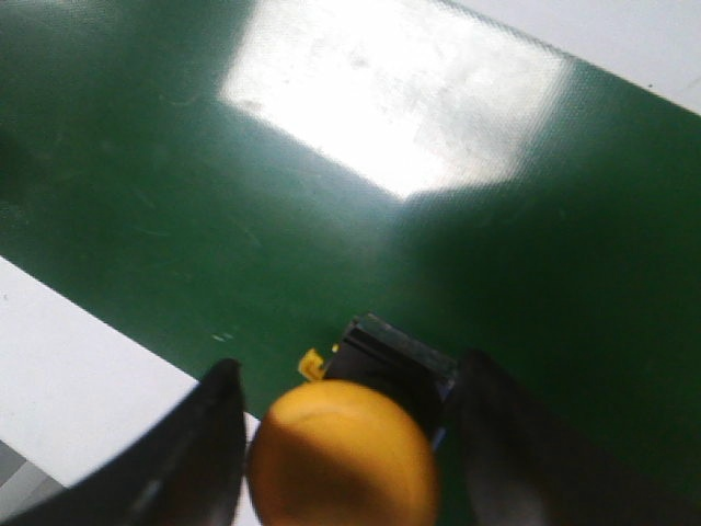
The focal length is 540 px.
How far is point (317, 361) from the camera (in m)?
0.171
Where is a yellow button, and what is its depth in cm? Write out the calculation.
Position in the image: (340, 457)
Endpoints: (250, 453), (432, 453)
Span in pixels = 432 - 250 = 182 px
Actual span: about 3.4 cm
Distance = focal length * actual span / span in pixels = 540 * 3.4 / 182 = 10.1 cm
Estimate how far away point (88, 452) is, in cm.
28.3
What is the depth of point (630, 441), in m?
0.158
